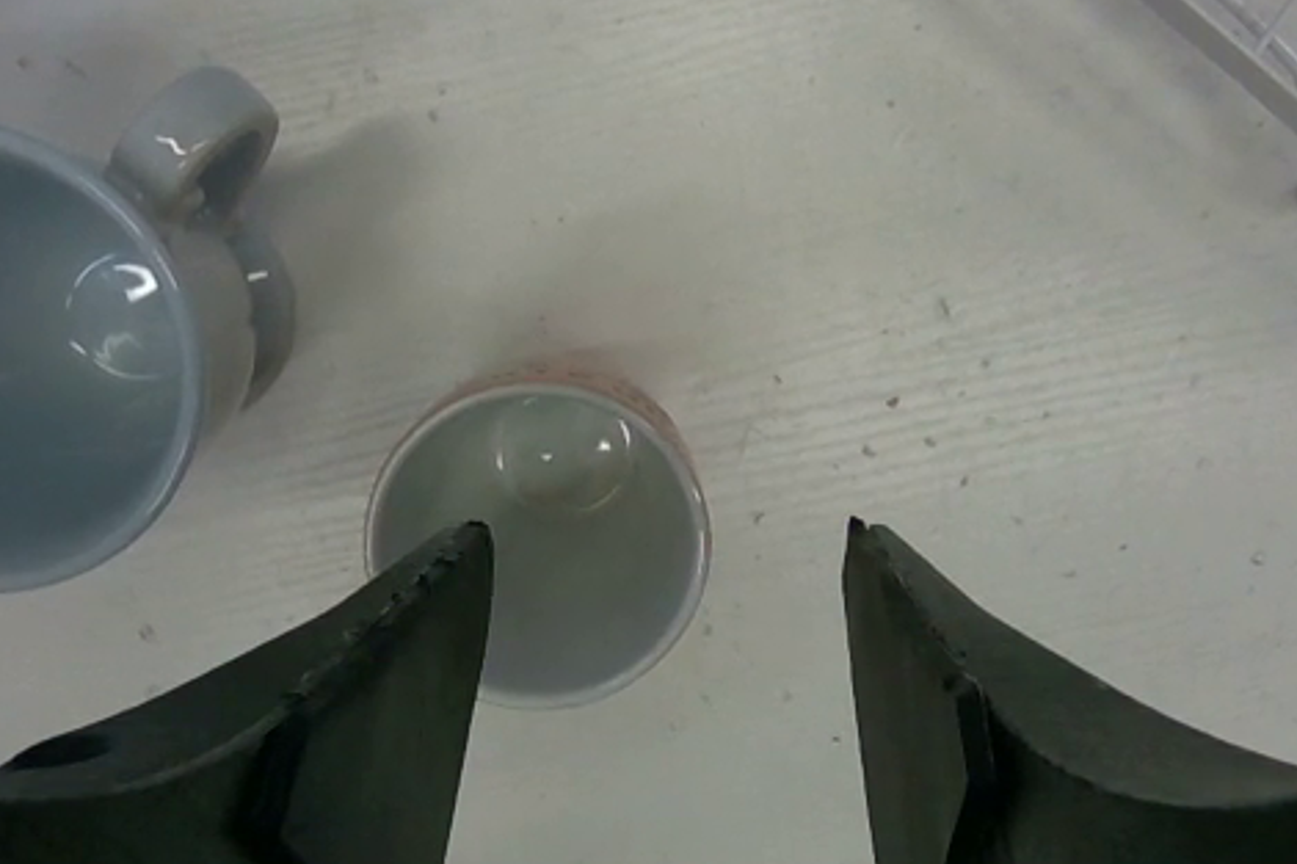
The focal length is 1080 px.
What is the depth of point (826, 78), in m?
0.282
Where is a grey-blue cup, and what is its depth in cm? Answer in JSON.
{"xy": [12, 310], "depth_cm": 23.2}
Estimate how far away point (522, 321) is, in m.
0.290
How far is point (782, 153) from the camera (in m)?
0.285
